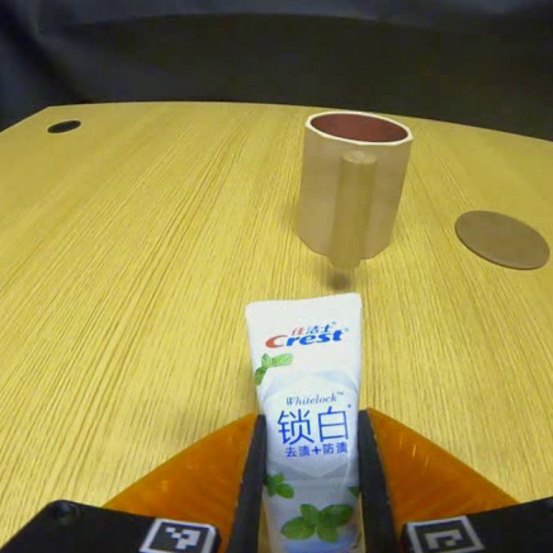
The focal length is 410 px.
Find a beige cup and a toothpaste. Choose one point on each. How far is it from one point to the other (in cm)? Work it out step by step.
Beige cup: pixel (354, 147), depth ≈ 22.7 cm
Toothpaste: pixel (303, 331), depth ≈ 13.6 cm
Offset across the image ≈ 10.5 cm
Depth offset = 22.7 - 13.6 = 9.1 cm
Distance = sqrt(offset across the image^2 + depth offset^2) = sqrt(10.5^2 + 9.1^2) = 13.9 cm
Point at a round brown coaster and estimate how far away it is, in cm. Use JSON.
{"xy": [501, 239], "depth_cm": 31.9}
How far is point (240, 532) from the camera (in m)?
0.07
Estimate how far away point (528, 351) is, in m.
0.22
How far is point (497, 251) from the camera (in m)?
0.30
